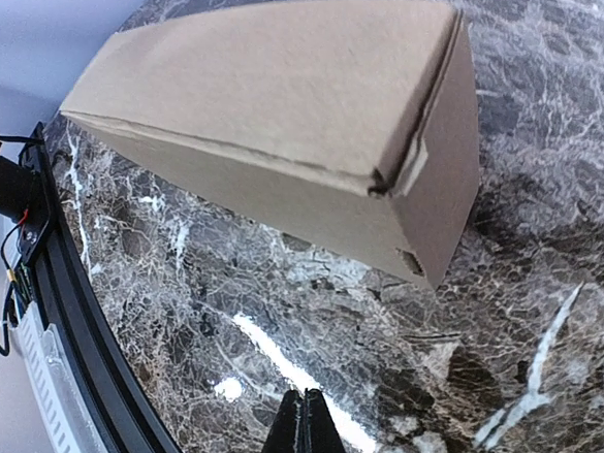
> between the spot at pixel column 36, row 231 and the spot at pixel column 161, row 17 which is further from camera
the spot at pixel column 161, row 17
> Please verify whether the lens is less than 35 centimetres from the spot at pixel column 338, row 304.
yes
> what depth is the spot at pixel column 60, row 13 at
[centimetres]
38.2 centimetres
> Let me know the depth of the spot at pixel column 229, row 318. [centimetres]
16.9 centimetres
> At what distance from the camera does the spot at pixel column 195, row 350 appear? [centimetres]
17.2 centimetres
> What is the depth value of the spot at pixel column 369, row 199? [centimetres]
5.9 centimetres
